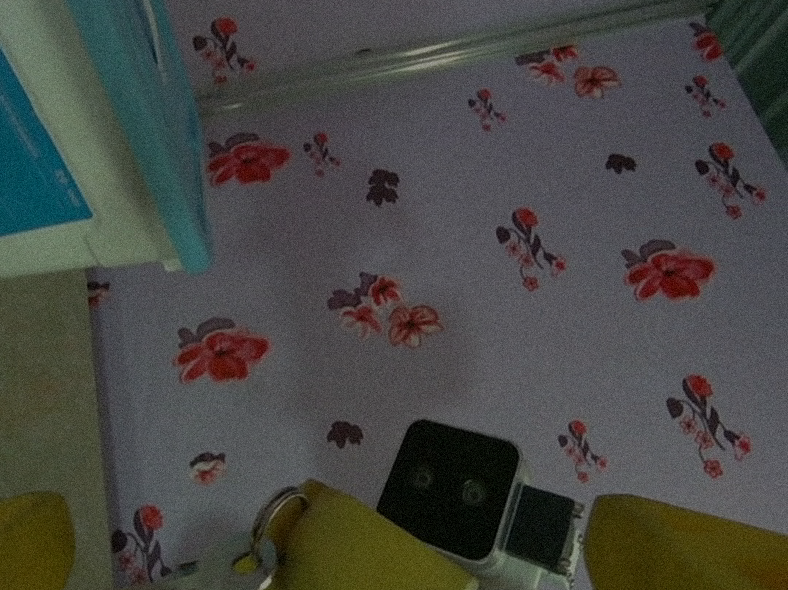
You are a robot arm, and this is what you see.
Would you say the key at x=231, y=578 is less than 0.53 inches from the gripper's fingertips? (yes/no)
no
